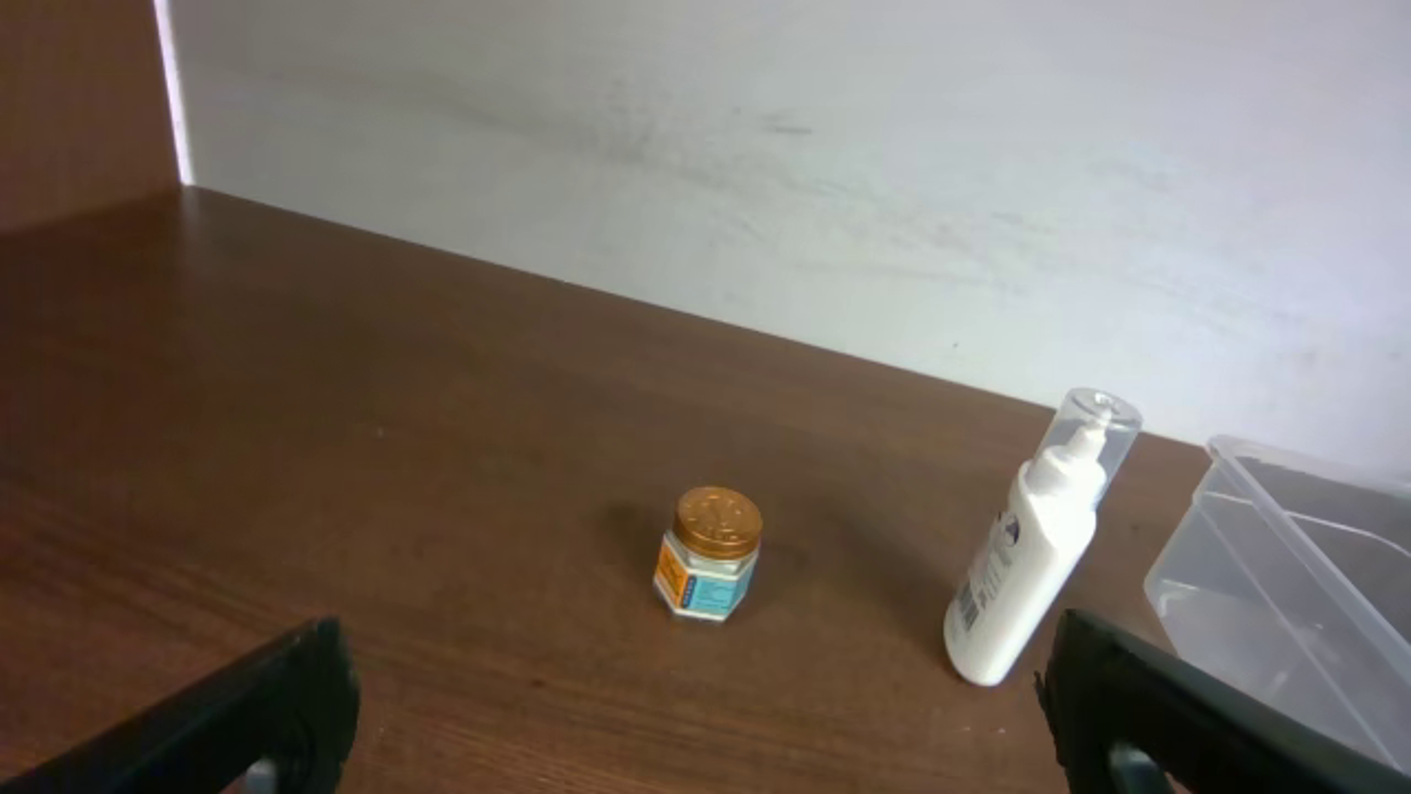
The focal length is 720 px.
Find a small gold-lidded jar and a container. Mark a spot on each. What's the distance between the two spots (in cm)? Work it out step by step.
Small gold-lidded jar: at (708, 554), depth: about 30.2 cm
Container: at (1282, 574), depth: about 30.7 cm
Gap in the image plane: about 24.9 cm
Depth gap = 30.7 - 30.2 = 0.5 cm
Total distance = sqrt(gap in the image plane^2 + depth gap^2) = sqrt(24.9^2 + 0.5^2) = 24.9 cm
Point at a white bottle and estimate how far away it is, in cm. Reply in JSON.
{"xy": [1041, 532], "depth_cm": 28.1}
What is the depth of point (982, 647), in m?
0.318
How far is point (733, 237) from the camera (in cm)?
59.8
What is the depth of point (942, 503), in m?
0.450
